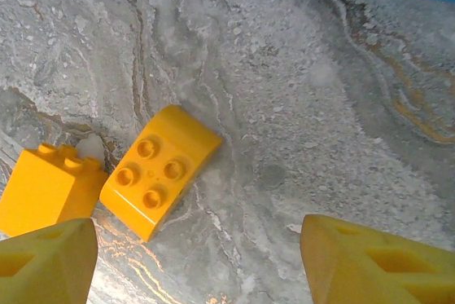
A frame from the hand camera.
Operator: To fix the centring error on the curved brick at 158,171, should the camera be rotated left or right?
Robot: left
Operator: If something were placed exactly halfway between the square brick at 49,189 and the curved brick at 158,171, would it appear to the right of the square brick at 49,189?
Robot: yes
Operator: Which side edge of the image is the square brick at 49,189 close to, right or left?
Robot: left
